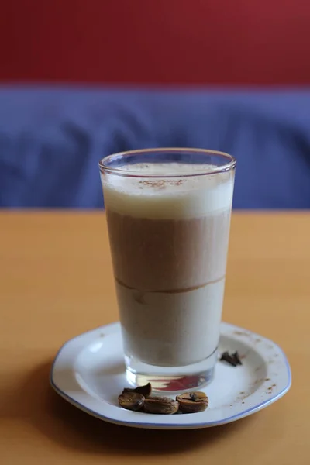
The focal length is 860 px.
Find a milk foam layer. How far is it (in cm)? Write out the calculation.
Location: (169, 191)
Opposite edges: (104, 191), (232, 189)
Apparent size = √((232 - 104)² + (191 - 189)²) = 128 px
Real size ≈ 7.0 cm
Depth = focal length × real size / apparent size = 860 × 7.0 / 128 = 47.0 cm
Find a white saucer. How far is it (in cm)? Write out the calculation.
Location: (227, 390)
Opposite edges: (50, 377), (290, 381)
Apparent size = √((290 - 50)² + (381 - 377)²) = 240 px
Real size ≈ 13.7 cm
Depth = focal length × real size / apparent size = 860 × 13.7 / 240 = 49.1 cm
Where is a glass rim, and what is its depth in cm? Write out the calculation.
Location: (156, 175)
Opposite edges: (99, 164), (235, 161)
Apparent size = √((235 - 99)² + (164 - 161)²) = 136 px
Real size ≈ 7.6 cm
Depth = focal length × real size / apparent size = 860 × 7.6 / 136 = 48.1 cm
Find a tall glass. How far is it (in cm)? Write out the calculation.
Location: (169, 260)
Opposite edges: (169, 148), (171, 390)
Apparent size = √((171 - 169)² + (390 - 148)²) = 242 px
Real size ≈ 13.7 cm
Depth = focal length × real size / apparent size = 860 × 13.7 / 242 = 48.7 cm
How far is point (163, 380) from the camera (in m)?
0.50
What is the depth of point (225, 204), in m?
0.49
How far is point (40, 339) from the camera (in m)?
0.56
